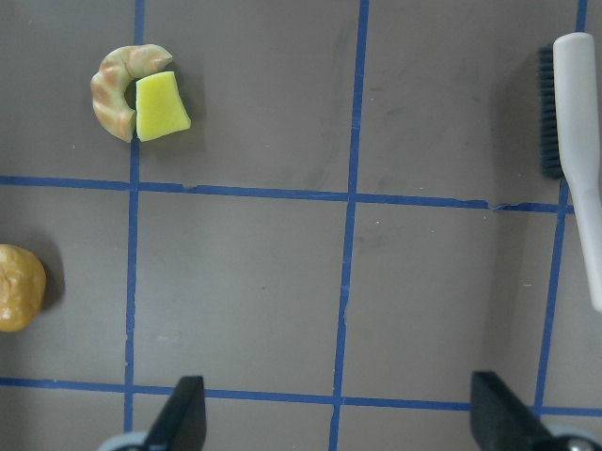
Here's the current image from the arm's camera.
Give me the range from the camera to the point at (81,70).
[A] 68.8 cm
[B] 98.2 cm
[C] 33.8 cm
[D] 48.2 cm
D

Work out how far the point at (492,217) is from the camera's viewpoint.
[A] 97.7 cm
[B] 69.5 cm
[C] 49.4 cm
C

Please tell me the depth of the point at (342,105) as seen from the camera.
[A] 197.1 cm
[B] 398.6 cm
[C] 97.5 cm
[D] 48.2 cm
D

Estimate how far from the lens the point at (80,173) is.
[A] 49.1 cm
[B] 33.7 cm
[C] 15.9 cm
[D] 23.1 cm
A

What's the depth of the point at (526,381) in this frame?
[A] 14.1 cm
[B] 26.9 cm
[C] 51.1 cm
C

what is distance between the point at (492,217) and the point at (80,173)
[A] 82.3 cm
[B] 46.9 cm
[C] 26.8 cm
[D] 144.4 cm
B

